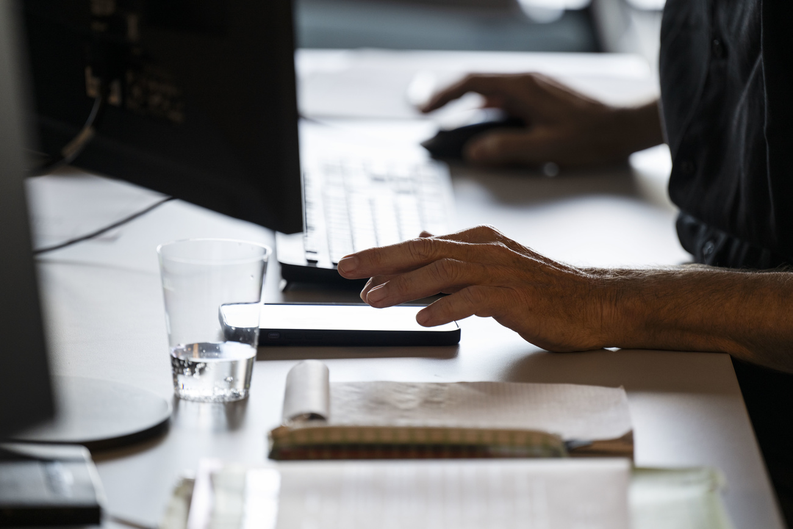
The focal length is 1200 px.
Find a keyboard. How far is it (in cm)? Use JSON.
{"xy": [363, 211], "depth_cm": 103.7}
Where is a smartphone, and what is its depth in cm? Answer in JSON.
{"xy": [349, 327], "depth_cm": 79.8}
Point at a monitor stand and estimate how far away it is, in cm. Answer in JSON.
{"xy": [99, 415], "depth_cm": 67.5}
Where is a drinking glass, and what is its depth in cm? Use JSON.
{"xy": [213, 315], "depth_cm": 69.7}
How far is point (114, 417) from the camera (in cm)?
67.4
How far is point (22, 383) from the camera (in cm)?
54.5
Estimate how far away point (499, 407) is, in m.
0.692
